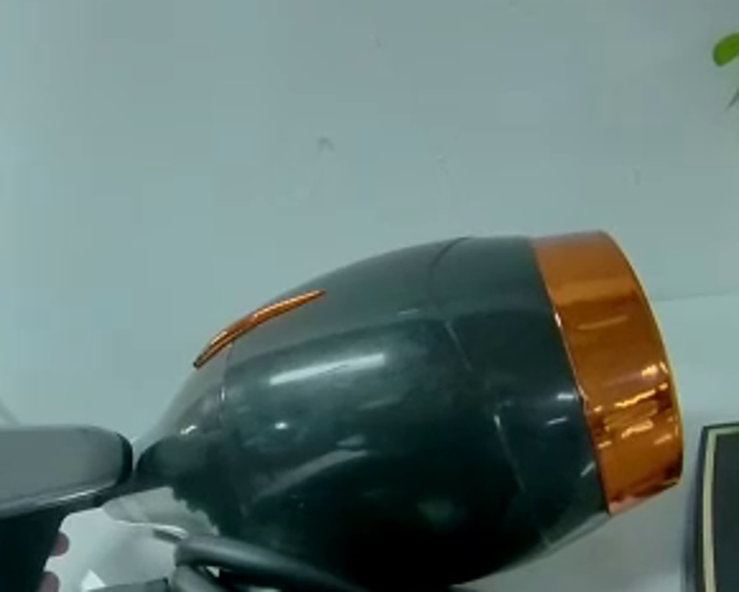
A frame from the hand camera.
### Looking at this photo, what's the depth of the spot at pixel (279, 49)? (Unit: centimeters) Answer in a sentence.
It's about 19.8 centimetres away.

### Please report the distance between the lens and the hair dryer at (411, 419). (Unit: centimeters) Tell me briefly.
About 8.1 centimetres.

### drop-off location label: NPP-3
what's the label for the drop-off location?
the drop-off location label is NPP-3.

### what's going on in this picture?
a dark hair dryer with shiny copper-orange trim lies against a pale background, with a dark gripper part at the left edge and a bit of green leaf in the top right corner.

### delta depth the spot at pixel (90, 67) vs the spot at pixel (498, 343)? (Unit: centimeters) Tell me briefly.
Around 16.5 centimetres deeper.

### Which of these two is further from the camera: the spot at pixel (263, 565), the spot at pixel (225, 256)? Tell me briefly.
Looks like the spot at pixel (225, 256).

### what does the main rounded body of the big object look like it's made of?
it looks like glossy hard plastic.

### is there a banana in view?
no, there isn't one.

